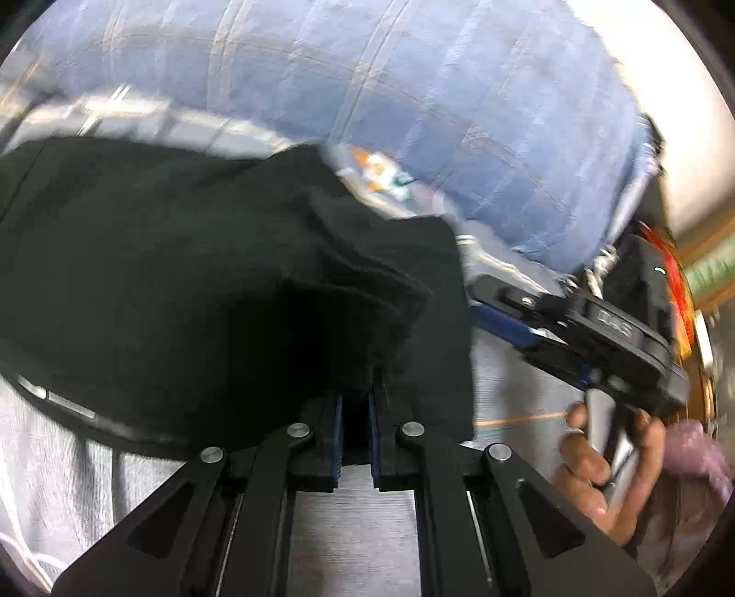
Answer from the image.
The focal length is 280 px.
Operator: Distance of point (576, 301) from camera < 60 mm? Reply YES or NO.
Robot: NO
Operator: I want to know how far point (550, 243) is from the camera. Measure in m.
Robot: approx. 0.456 m
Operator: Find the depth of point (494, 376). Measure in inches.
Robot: approx. 9.4 in
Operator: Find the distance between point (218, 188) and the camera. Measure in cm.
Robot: approx. 15.5 cm
